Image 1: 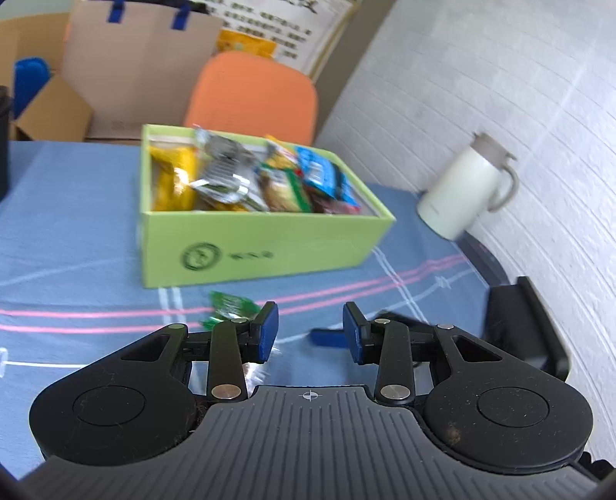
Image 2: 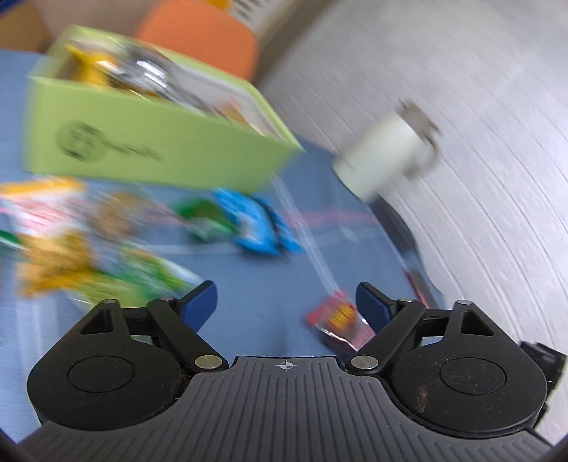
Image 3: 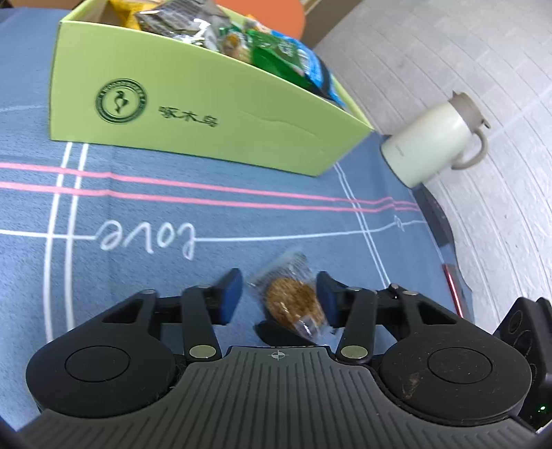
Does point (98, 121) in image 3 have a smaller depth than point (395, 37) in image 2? Yes
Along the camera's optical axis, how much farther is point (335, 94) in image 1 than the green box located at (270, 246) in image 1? 84.8cm
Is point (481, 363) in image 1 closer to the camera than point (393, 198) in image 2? Yes
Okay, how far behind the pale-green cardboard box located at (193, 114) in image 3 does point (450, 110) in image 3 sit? 28.0cm
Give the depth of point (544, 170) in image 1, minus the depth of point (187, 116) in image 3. 35.2cm
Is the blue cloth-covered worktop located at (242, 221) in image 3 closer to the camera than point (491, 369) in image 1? No
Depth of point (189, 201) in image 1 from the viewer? 28.4cm
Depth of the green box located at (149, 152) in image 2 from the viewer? 20.6cm
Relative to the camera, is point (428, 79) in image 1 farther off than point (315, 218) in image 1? Yes
